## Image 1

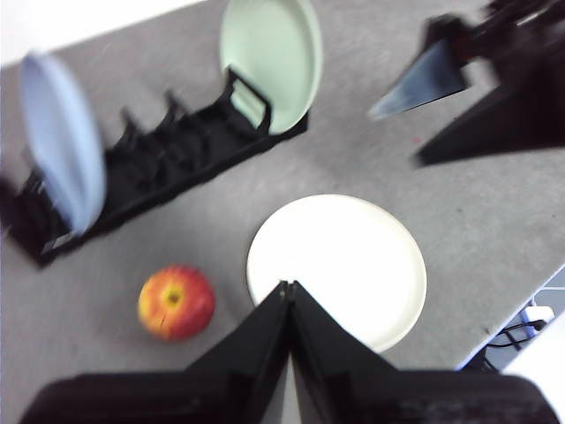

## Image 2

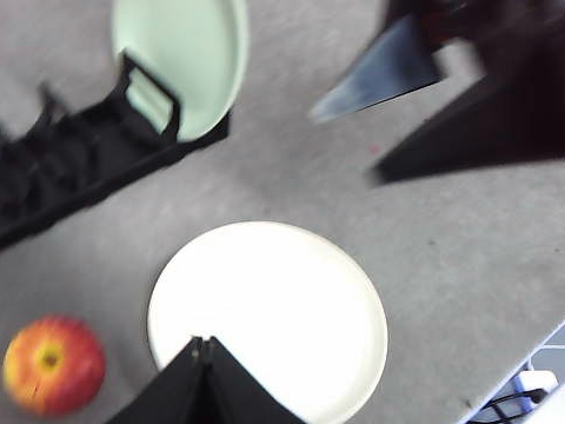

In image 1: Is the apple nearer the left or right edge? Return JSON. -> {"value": "left"}
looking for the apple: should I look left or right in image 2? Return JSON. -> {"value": "left"}
